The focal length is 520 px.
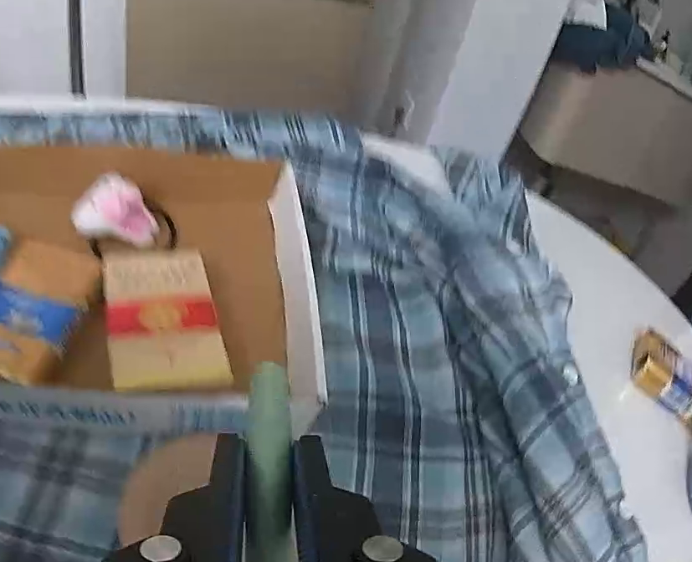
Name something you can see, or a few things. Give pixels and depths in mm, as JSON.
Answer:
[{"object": "red-banded tan carton", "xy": [161, 319], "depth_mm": 239}, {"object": "tabletop", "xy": [612, 278], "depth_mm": 442}, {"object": "cardboard box", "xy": [300, 294], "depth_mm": 270}, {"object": "pink-and-white plush", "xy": [116, 206], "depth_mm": 282}, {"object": "orange-and-blue pack", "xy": [19, 324], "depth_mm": 214}, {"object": "plaid shirt", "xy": [429, 344], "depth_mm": 305}]

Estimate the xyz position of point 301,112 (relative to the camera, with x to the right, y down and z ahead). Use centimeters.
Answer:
(-9.4, -39.3, 115.2)

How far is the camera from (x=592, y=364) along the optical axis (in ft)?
1.153

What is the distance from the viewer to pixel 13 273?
23.4 centimetres

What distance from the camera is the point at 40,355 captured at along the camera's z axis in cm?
20.7

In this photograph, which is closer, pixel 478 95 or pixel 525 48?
pixel 525 48

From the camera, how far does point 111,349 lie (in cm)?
21.8

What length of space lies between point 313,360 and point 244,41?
0.974 metres

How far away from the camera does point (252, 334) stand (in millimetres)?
279

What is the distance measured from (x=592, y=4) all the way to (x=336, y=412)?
4.337 feet

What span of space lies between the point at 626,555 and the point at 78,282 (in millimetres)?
342

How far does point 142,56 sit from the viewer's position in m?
0.994

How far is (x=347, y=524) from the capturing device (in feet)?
0.286

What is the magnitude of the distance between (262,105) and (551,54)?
80.5 centimetres

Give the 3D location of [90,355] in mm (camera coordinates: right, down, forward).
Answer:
(-128, 37, 235)

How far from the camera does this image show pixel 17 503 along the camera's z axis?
174mm

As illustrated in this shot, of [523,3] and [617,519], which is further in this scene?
[523,3]

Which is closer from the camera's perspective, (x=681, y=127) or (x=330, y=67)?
(x=330, y=67)
